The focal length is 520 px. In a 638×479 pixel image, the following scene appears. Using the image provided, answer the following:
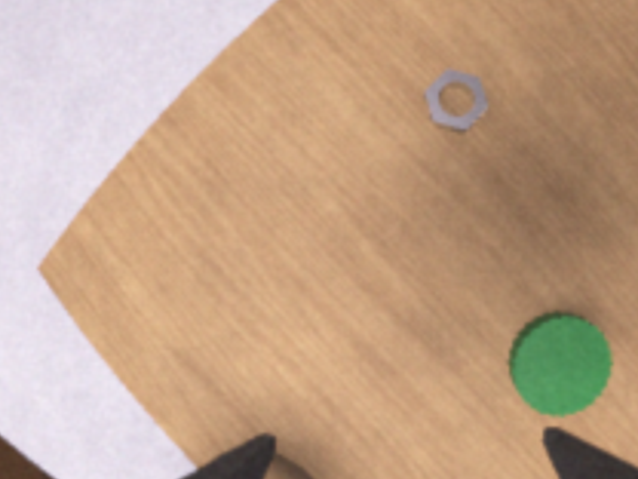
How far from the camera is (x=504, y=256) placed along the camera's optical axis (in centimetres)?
23.4

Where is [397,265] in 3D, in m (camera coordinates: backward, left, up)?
(-0.244, -0.037, -0.012)

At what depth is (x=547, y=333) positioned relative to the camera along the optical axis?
0.708 ft

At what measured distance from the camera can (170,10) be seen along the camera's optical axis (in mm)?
268

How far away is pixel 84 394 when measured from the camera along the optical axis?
286mm

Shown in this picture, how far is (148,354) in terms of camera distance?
0.272 metres

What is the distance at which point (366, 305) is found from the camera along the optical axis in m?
0.248

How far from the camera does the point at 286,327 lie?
256 millimetres

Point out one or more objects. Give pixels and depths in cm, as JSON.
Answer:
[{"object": "cap", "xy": [559, 363], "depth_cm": 21.5}, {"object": "nut", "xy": [455, 84], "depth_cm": 22.9}]

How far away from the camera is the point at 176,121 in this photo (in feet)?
0.869
